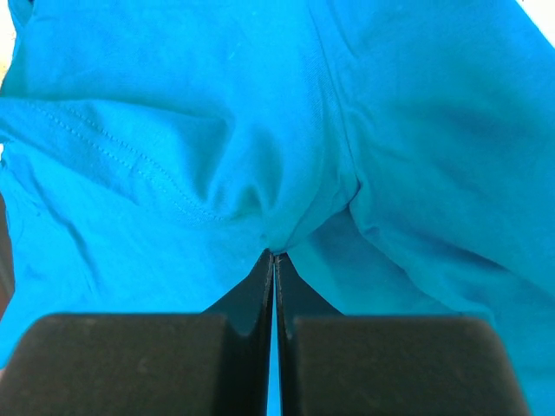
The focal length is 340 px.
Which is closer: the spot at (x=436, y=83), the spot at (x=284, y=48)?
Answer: the spot at (x=436, y=83)
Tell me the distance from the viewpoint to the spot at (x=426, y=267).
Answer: approximately 5.4 inches
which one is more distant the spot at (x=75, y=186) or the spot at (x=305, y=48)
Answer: the spot at (x=75, y=186)
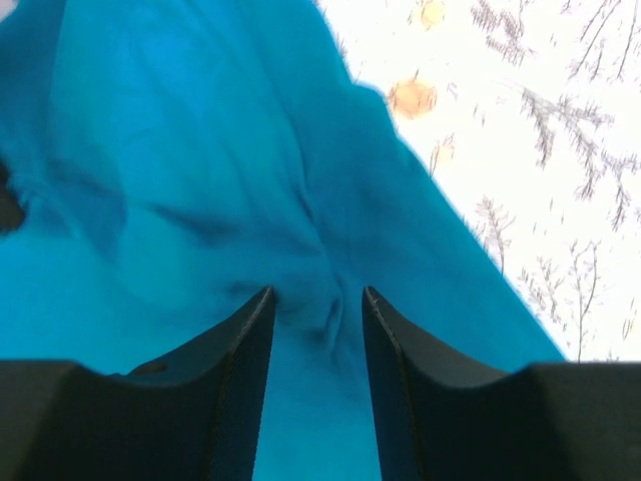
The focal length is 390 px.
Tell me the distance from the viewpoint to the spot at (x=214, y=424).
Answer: approximately 2.6 inches
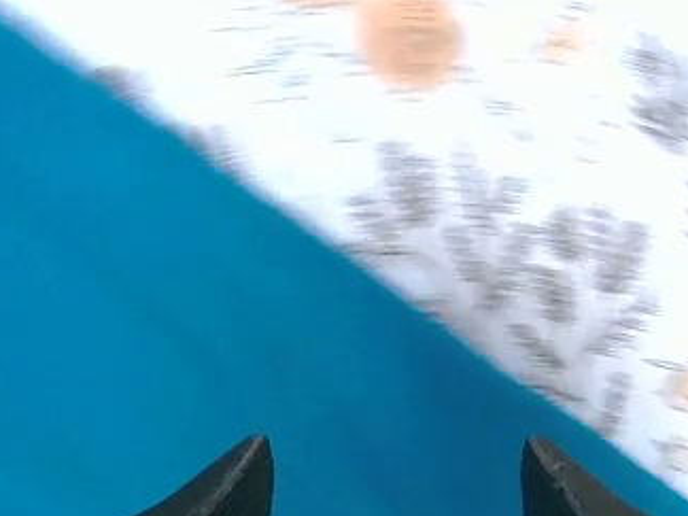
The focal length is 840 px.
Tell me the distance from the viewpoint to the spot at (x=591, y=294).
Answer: approximately 8.6 inches
